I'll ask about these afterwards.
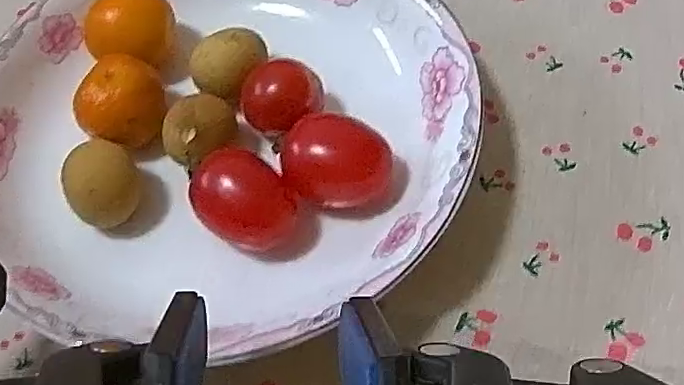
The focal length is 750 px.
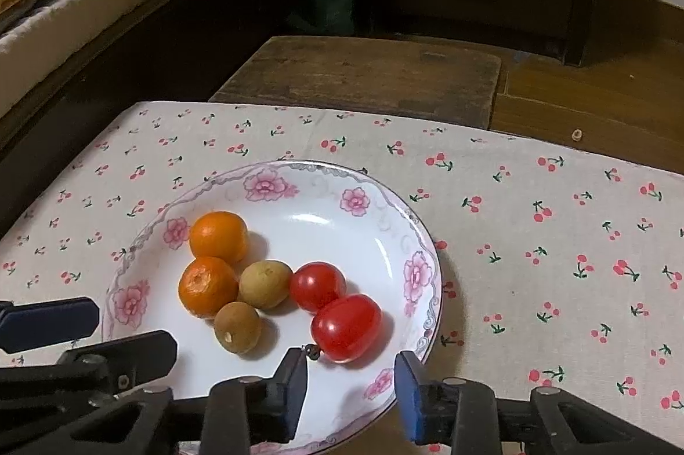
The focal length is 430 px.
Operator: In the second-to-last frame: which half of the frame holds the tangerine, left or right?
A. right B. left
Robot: B
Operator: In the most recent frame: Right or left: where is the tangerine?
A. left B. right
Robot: A
